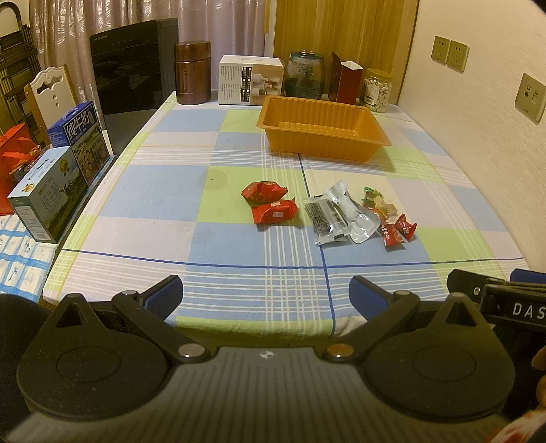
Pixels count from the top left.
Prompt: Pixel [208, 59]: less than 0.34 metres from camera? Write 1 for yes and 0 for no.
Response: 0

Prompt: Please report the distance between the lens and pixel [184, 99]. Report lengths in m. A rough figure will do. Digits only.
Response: 0.69

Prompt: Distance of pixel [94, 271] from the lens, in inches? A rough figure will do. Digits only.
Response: 11

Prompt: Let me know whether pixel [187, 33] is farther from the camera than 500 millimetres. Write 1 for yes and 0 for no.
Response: 1

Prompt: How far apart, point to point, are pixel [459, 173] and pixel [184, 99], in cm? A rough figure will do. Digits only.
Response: 81

